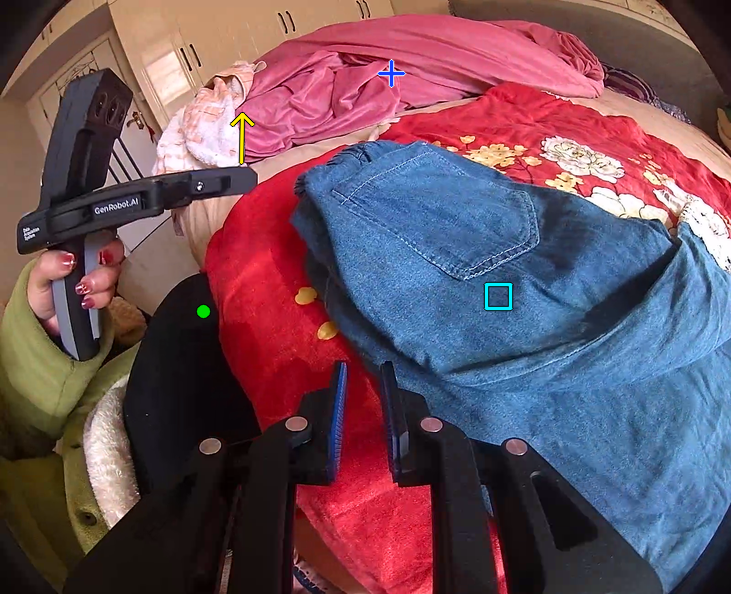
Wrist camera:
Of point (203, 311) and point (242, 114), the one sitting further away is point (242, 114).
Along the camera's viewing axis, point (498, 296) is 12.1 centimetres out.
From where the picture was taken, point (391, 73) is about 48.0 centimetres away.
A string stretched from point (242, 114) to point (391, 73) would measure 34.9 centimetres.
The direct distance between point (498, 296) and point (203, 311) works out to 25.7 centimetres.
